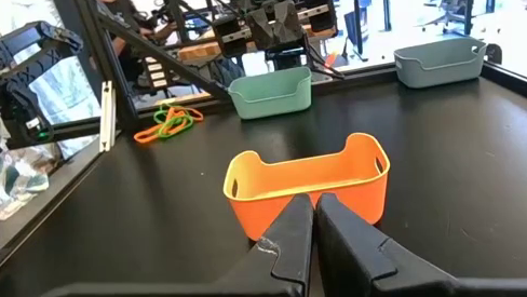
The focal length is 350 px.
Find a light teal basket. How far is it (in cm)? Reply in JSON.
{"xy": [271, 99], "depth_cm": 62.6}
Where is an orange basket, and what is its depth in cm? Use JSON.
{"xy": [346, 174], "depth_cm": 39.1}
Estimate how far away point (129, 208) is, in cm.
43.4
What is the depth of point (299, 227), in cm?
7.9
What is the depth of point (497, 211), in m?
0.317
